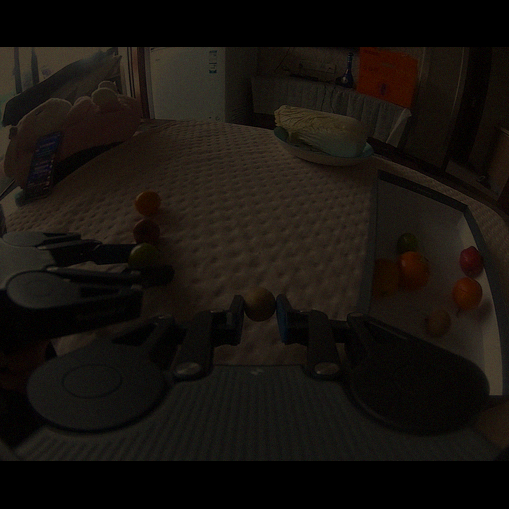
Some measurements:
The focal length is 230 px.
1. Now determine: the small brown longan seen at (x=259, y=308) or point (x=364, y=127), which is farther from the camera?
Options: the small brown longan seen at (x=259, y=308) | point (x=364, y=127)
point (x=364, y=127)
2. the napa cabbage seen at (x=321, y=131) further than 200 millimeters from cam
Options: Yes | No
Yes
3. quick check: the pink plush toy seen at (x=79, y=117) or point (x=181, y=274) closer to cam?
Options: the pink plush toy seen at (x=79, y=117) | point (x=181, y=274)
point (x=181, y=274)
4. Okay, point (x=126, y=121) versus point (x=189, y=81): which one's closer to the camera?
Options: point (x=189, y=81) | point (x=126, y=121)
point (x=126, y=121)
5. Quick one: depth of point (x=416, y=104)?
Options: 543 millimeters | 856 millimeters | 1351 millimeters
1351 millimeters
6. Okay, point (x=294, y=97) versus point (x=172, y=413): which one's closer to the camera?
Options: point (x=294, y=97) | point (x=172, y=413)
point (x=172, y=413)
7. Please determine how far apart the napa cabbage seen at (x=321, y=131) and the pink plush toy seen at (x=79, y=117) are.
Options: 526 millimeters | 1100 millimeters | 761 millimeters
526 millimeters
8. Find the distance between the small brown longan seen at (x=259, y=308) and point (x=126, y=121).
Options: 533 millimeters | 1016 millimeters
533 millimeters
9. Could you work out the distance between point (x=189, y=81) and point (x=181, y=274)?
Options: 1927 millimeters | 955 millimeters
1927 millimeters
